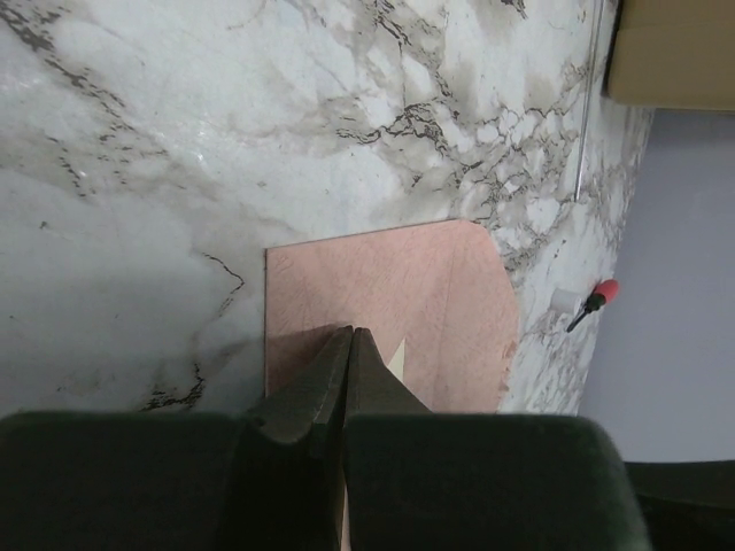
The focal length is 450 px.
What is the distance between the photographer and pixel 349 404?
0.09 metres

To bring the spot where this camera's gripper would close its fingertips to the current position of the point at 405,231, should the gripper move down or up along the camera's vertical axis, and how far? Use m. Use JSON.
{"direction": "up", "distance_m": 0.038}

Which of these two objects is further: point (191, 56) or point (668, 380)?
point (668, 380)

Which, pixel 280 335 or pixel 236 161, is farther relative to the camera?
pixel 280 335

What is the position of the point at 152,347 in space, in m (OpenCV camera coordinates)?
(-0.048, 0.015, 0.098)

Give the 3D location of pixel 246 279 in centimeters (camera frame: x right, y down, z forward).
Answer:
(-3.2, 0.0, 11.5)

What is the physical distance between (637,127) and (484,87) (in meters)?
0.47

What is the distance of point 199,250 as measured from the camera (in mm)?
102

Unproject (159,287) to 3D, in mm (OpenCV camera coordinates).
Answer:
(-46, 1, 96)

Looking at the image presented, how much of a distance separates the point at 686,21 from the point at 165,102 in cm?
38.0

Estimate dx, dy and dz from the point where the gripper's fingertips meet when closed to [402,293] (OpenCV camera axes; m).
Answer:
(0.019, -0.014, 0.029)

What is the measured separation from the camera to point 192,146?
9.5cm

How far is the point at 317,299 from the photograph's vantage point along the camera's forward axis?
13.8 cm

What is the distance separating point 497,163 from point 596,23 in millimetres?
172

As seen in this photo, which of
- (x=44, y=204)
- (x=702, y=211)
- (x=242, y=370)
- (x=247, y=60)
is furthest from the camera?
(x=702, y=211)

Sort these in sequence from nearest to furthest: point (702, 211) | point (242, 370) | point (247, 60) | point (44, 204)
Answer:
point (44, 204) < point (247, 60) < point (242, 370) < point (702, 211)

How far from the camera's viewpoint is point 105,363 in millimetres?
91

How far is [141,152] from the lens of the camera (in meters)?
0.09

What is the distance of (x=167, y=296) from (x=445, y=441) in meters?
0.08

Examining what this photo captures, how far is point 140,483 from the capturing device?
31mm

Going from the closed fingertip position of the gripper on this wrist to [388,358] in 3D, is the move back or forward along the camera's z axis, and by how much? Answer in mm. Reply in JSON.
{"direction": "forward", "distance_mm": 31}

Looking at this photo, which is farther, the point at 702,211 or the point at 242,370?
the point at 702,211

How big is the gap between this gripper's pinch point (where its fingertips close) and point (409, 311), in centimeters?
4.3

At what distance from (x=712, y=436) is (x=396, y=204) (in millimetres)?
748

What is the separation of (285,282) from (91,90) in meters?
0.06

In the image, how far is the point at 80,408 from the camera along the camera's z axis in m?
0.09

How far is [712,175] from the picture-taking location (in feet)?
2.11
